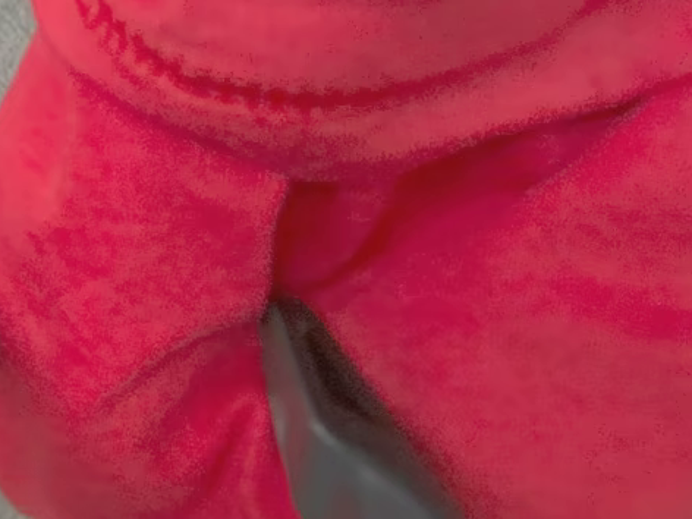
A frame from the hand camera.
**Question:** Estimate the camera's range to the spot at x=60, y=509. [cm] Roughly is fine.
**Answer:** 11

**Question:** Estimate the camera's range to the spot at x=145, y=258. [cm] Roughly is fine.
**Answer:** 10

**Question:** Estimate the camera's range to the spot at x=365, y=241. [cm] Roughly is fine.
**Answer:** 11

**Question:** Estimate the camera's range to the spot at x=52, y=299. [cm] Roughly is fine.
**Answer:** 10

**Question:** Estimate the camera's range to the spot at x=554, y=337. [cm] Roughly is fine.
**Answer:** 11

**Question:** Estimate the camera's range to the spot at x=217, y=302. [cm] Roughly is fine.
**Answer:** 10

